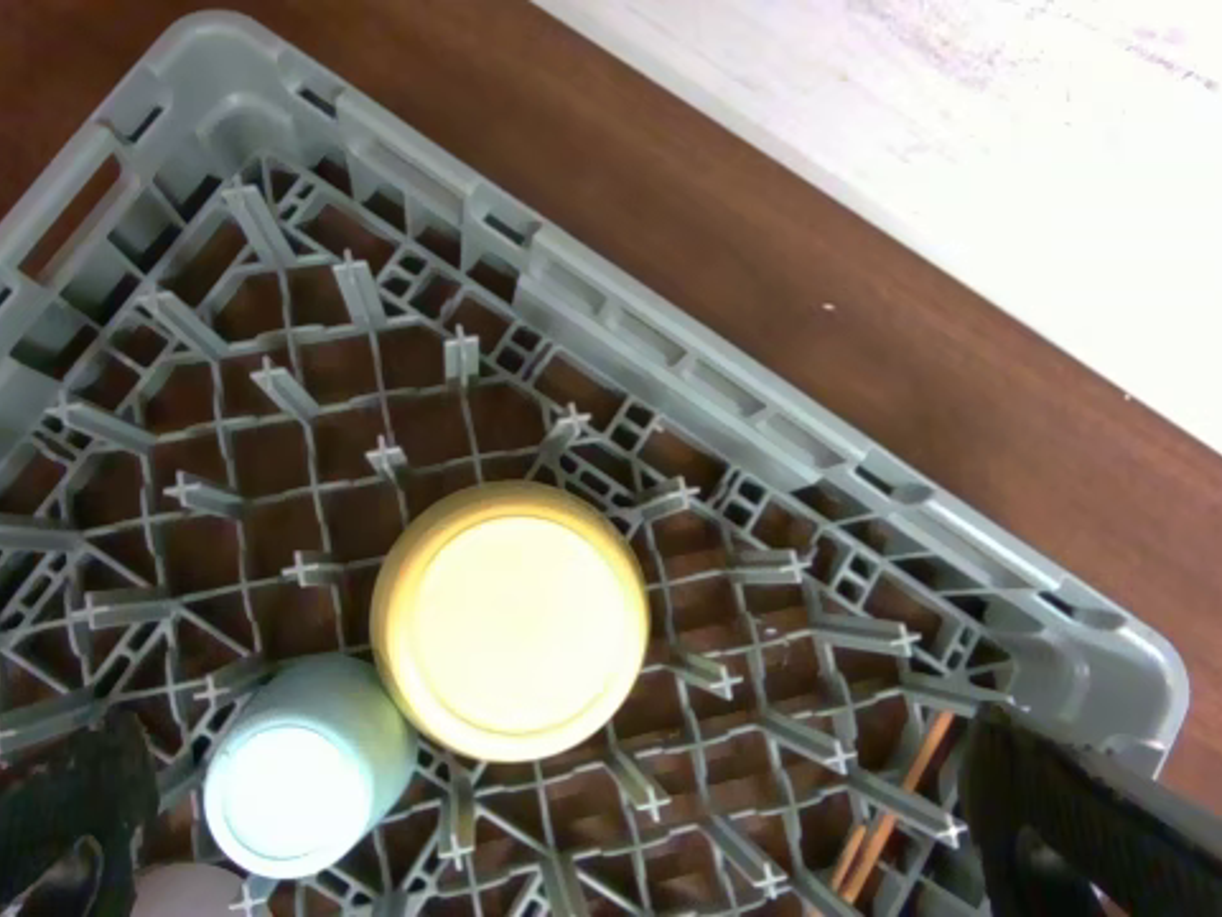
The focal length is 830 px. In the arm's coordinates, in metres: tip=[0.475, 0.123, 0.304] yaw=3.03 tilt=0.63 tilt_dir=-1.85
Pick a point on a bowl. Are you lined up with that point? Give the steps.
Bowl: at (507, 620)
Spot straight below the gripper: (488, 646)
Offset right in the image: about 0.007 m
Offset up in the image: about 0.010 m
Image right, in the arm's axes = (cos(yaw), sin(yaw)) = (cos(3.03), sin(3.03)) = (-0.994, 0.111)
Image up, in the arm's axes = (-sin(yaw), cos(yaw)) = (-0.111, -0.994)
Move = offset right * image right + offset up * image up = 0.007 * (-0.994, 0.111) + 0.010 * (-0.111, -0.994) = (-0.008, -0.009) m
Goal = tip + move = (0.475, 0.123) + (-0.008, -0.009) = (0.467, 0.114) m
Distance to move = sqrt((-0.008)^2 + (-0.009)^2) = 0.012 m
Lined up (within 0.02 m)? 0.012 < 0.02, so yes
